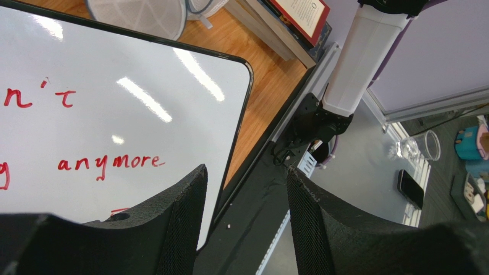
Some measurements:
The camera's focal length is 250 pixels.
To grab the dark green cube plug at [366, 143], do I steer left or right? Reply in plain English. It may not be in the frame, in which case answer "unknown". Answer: unknown
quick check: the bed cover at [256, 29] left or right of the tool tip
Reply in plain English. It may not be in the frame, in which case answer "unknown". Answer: unknown
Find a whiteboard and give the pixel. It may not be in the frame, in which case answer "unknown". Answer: [196, 132]
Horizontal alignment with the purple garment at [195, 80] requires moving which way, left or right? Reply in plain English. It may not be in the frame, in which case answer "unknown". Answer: unknown
